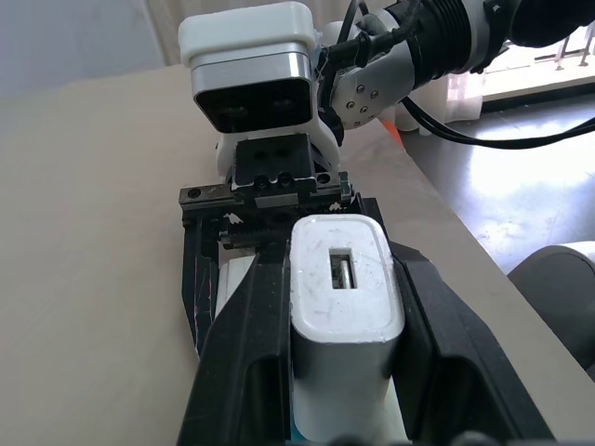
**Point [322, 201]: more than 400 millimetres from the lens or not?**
No.

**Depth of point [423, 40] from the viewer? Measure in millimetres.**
~227 millimetres.

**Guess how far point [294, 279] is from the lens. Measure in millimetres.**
~77 millimetres.

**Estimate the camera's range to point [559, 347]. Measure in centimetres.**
~14.3 centimetres.

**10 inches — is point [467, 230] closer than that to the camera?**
Yes.

